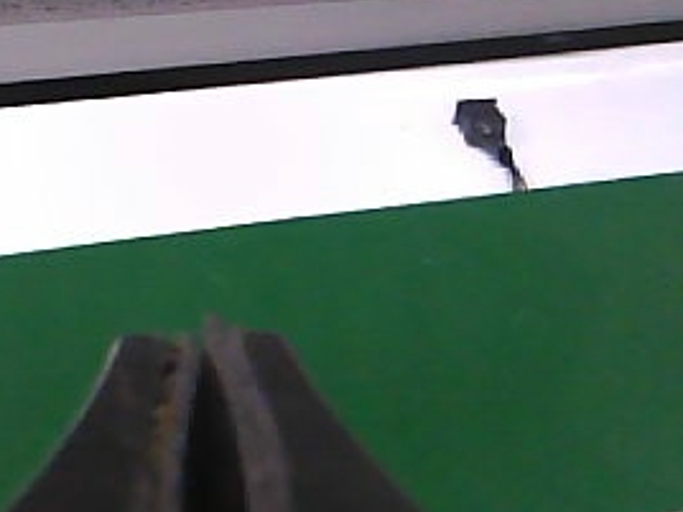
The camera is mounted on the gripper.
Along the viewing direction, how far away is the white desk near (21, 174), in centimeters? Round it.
59 cm from the camera.
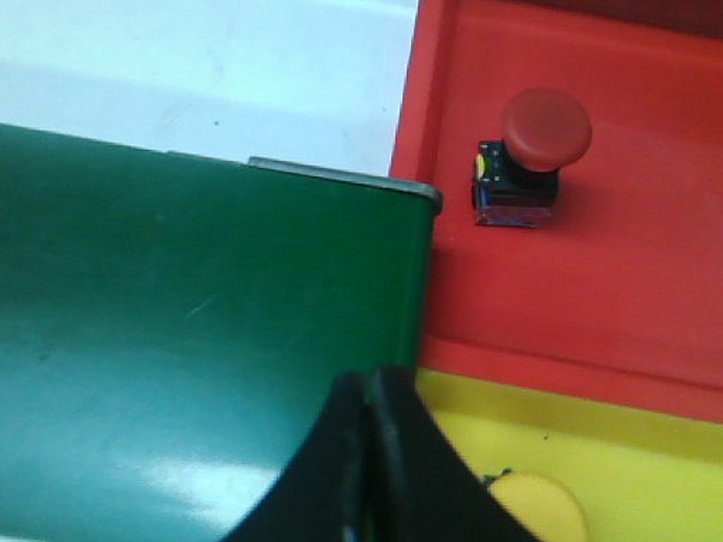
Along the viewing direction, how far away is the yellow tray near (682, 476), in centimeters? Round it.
32 cm from the camera.
